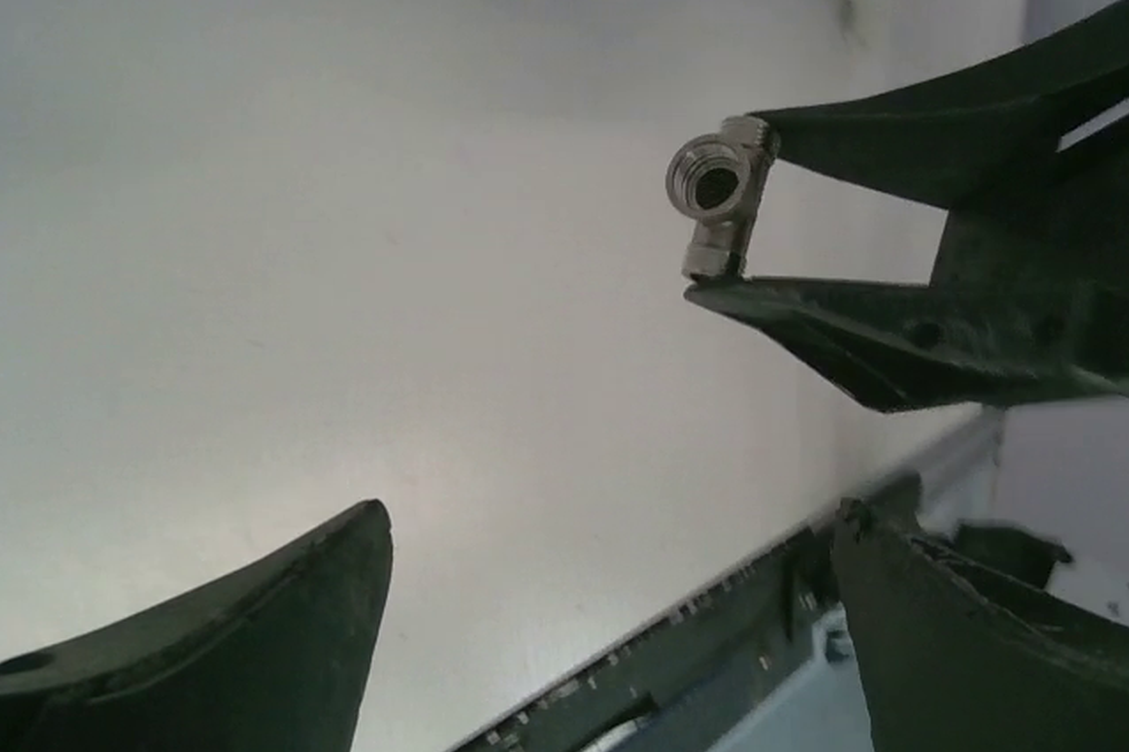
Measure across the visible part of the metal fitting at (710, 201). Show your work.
Real span ≈ 4.9 cm
Endpoints: (690, 276), (734, 118)
Span in pixels = sqrt((734 - 690)^2 + (276 - 118)^2) = 164 px
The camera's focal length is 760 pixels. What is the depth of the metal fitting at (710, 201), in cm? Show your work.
Distance from the camera = focal length * real span / span in pixels = 760 * 4.9 / 164 = 22.7 cm
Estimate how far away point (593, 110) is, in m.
0.33
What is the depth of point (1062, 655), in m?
0.07
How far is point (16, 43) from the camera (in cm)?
19.3
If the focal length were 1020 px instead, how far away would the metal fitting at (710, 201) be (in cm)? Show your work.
Distance from the camera = focal length * real span / span in pixels = 1020 * 4.9 / 164 = 30.5 cm
